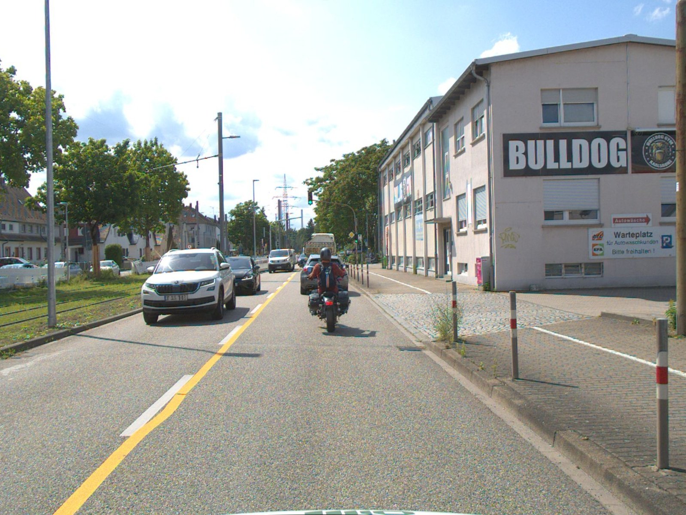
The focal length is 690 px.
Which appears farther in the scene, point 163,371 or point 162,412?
point 163,371

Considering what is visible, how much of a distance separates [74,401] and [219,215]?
36855mm

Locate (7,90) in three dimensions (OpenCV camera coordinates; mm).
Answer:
(-15166, -7170, 30835)

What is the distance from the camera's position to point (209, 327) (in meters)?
15.0

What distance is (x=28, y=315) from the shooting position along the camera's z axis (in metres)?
20.0

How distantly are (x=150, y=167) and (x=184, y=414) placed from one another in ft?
193

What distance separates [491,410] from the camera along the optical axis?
276 inches

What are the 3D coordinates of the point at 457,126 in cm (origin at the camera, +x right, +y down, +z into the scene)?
(492, -535, 2989)

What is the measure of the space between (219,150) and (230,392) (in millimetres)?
37266

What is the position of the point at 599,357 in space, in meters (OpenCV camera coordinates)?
(3.38, 1.26, 9.25)

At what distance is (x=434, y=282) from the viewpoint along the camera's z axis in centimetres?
3080

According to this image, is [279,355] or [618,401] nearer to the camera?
[618,401]

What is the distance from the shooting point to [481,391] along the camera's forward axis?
8.09m

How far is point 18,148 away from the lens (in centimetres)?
3228

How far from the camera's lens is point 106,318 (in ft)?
58.2

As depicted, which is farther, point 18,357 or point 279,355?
point 18,357

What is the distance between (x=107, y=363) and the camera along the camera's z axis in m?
10.2

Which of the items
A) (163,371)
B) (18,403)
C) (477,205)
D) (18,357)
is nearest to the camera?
(18,403)

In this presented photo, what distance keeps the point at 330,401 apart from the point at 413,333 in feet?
22.2

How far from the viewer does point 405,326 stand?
15253 millimetres

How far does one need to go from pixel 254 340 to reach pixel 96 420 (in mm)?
5914

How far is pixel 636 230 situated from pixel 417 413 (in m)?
19.6

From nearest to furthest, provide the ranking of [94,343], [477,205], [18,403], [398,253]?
[18,403] → [94,343] → [477,205] → [398,253]
